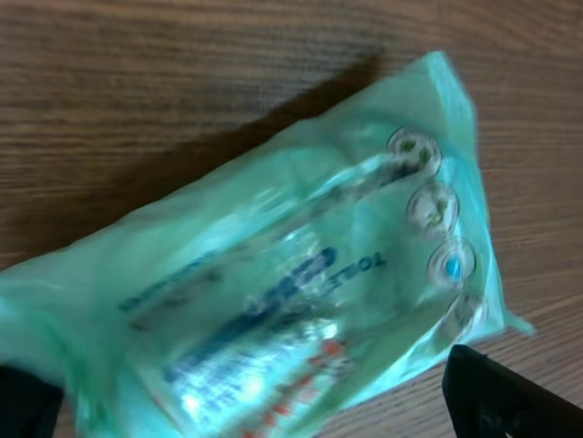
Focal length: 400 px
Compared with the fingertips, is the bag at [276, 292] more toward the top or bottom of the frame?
top
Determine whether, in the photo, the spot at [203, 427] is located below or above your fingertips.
below
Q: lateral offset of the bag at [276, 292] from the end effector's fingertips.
0.5 cm to the right
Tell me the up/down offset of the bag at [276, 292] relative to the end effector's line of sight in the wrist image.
2.1 cm up
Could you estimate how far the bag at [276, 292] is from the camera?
roughly 8.5 cm
